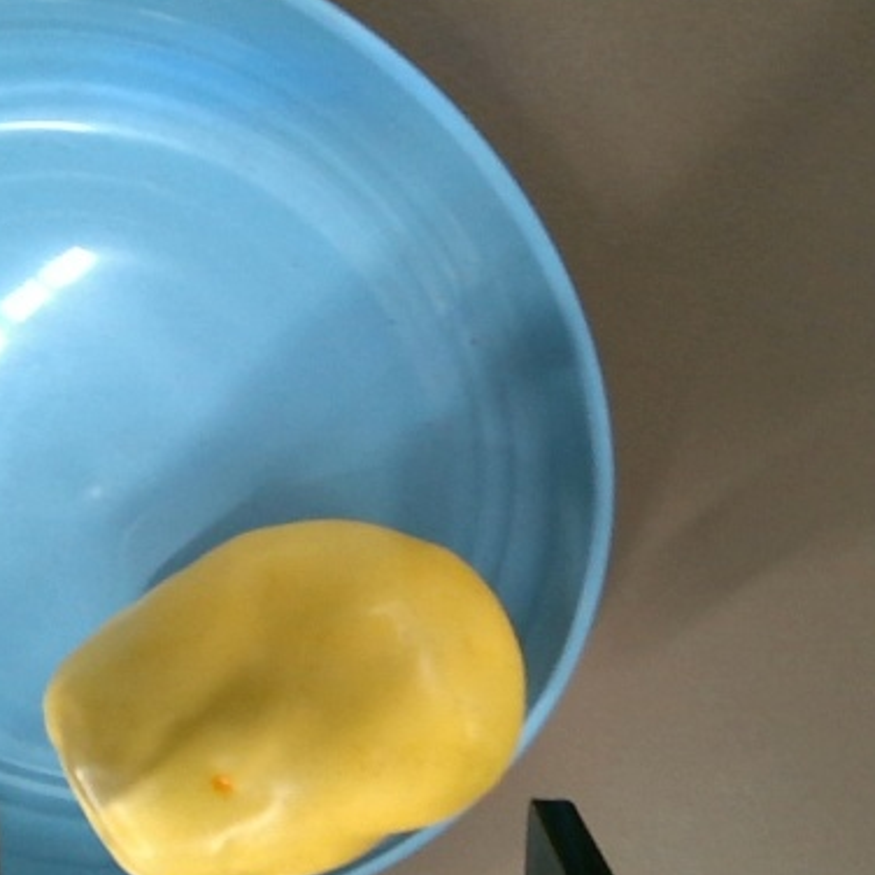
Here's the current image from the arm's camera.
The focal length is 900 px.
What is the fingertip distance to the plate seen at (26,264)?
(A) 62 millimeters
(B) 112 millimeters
(B) 112 millimeters
